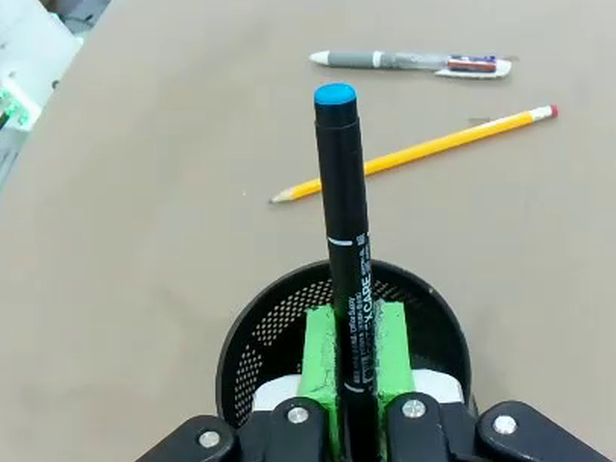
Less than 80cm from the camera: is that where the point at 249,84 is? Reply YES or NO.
YES
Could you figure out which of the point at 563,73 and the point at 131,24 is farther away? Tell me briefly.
the point at 131,24
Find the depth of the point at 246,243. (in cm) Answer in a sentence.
It's 38cm away.
